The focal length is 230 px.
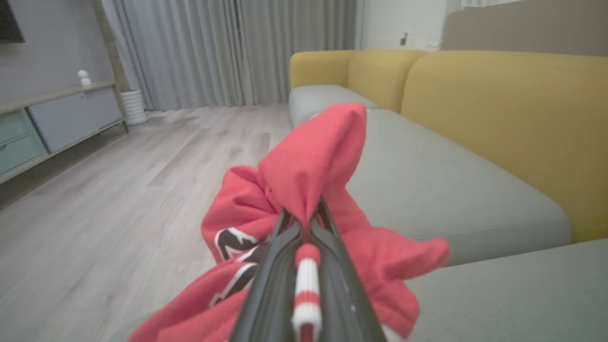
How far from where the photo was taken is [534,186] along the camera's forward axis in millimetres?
660

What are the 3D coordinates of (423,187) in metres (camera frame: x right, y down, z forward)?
(0.317, 0.018, 0.612)

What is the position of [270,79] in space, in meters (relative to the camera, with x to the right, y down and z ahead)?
(-0.483, -1.452, 3.300)

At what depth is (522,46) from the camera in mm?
970

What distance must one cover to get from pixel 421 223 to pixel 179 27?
364.3 centimetres

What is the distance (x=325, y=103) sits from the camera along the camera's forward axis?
1.56m

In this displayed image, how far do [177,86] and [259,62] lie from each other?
119.7 cm

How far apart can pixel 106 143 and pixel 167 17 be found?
1855 mm

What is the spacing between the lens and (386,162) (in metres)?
0.75

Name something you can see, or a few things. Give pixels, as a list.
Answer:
- red-and-white garment (309,156)

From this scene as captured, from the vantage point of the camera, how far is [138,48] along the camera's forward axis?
2931mm

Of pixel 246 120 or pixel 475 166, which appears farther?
pixel 246 120

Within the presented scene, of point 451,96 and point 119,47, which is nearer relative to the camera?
point 451,96

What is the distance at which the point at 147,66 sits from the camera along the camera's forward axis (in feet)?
9.98

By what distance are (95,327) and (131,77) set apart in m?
3.33

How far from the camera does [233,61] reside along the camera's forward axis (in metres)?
3.13

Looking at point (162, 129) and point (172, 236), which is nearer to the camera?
point (172, 236)

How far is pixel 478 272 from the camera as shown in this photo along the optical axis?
1.243ft
